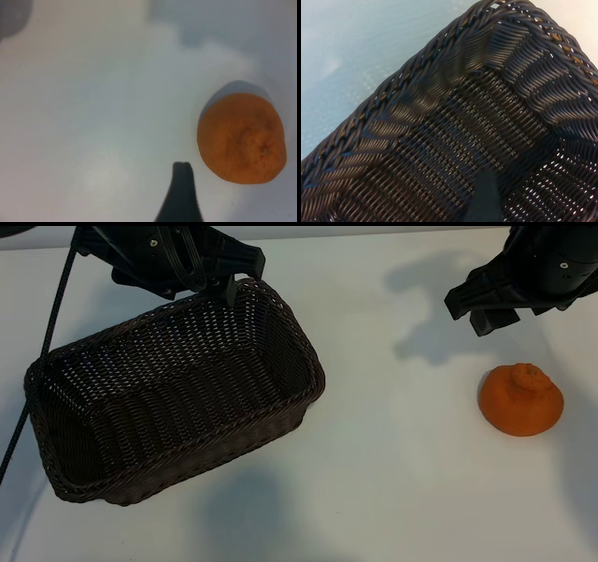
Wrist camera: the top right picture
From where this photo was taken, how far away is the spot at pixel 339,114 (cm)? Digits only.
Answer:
29.5
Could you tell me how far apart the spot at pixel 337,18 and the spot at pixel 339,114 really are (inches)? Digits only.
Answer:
4.5
